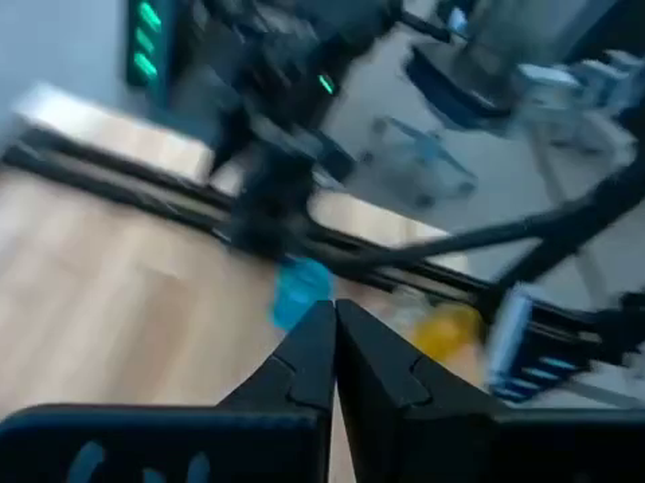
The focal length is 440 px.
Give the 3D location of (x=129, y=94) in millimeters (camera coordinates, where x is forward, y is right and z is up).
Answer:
(2079, -947, 722)

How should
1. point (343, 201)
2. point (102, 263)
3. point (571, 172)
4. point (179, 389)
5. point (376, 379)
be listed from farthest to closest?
1. point (571, 172)
2. point (343, 201)
3. point (102, 263)
4. point (179, 389)
5. point (376, 379)

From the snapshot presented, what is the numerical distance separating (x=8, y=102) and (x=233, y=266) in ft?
5.971

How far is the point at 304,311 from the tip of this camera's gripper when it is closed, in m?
0.427

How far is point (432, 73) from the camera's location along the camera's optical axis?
2210mm

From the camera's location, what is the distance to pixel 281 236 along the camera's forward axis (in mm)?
604

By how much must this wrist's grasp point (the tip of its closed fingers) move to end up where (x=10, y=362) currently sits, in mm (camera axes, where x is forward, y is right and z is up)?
(309, -321, -103)

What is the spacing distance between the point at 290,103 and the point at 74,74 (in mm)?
2160

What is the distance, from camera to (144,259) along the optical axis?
21.77 inches

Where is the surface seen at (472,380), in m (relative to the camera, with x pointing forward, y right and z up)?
(0.629, 0.213, -0.199)

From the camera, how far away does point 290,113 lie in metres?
0.400

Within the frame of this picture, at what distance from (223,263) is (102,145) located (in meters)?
0.267

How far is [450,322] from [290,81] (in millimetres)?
391

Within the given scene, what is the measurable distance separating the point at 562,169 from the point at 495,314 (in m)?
3.088

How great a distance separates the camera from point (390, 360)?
0.239ft

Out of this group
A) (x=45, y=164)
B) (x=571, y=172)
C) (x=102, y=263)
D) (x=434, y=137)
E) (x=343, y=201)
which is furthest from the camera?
(x=571, y=172)

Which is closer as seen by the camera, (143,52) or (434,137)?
(143,52)

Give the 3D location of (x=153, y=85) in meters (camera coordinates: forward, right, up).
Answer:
(2.006, -0.796, 0.738)

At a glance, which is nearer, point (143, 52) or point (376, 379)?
point (376, 379)

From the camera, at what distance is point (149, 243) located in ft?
1.878

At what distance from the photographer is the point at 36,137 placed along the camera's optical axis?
590 millimetres

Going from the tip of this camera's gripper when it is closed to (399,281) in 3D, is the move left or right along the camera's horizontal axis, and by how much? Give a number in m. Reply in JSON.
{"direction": "right", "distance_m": 0.115}

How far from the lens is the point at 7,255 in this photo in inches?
19.20

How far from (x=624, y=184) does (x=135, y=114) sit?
6.478 ft

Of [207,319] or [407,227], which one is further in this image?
[407,227]

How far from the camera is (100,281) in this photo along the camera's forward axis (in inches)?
20.11

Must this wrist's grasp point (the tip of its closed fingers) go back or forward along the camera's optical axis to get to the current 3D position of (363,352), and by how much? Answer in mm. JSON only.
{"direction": "back", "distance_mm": 33}
